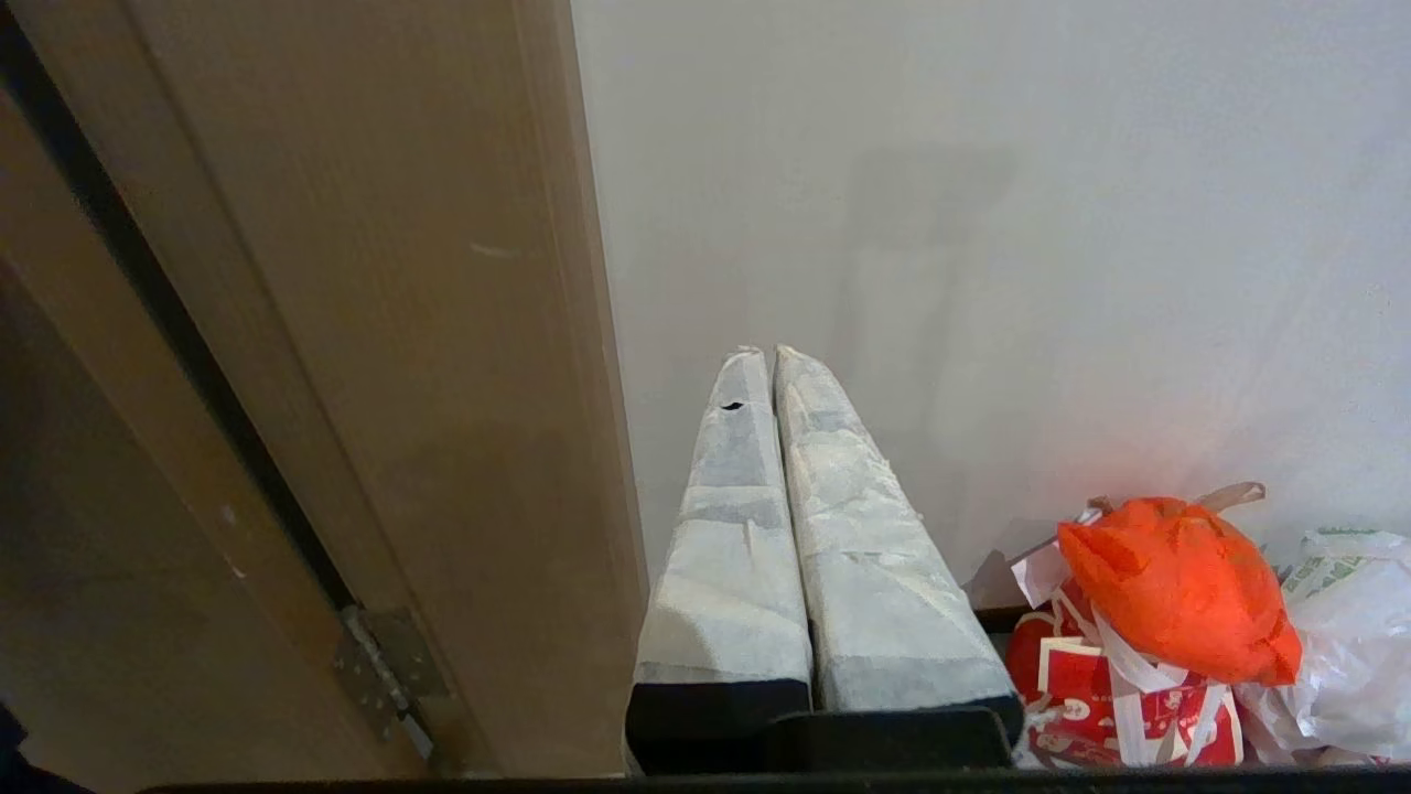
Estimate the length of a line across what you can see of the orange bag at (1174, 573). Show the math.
True span ≈ 18.9 cm
Edge pixels: (1156, 497), (1198, 673)
Span in pixels = √((1198 - 1156)² + (673 - 497)²) = 181 px
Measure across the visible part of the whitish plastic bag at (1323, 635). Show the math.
True span ≈ 24.2 cm
Edge pixels: (1323, 529), (1323, 746)
Span in pixels = 746 - 529 = 217 px
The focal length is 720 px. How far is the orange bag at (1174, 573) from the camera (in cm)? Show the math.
Depth = focal length × true span / span in pixels = 720 × 18.9 / 181 = 75.2 cm
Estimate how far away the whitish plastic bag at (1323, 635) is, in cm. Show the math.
Depth = focal length × true span / span in pixels = 720 × 24.2 / 217 = 80.3 cm
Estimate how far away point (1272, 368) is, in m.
0.73
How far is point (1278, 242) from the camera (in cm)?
63.4
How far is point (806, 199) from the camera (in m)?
0.58
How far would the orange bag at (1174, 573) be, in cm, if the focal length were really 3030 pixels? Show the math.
Depth = focal length × true span / span in pixels = 3030 × 18.9 / 181 = 316.4 cm
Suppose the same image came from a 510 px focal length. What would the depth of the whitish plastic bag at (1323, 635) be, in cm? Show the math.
Depth = focal length × true span / span in pixels = 510 × 24.2 / 217 = 56.9 cm
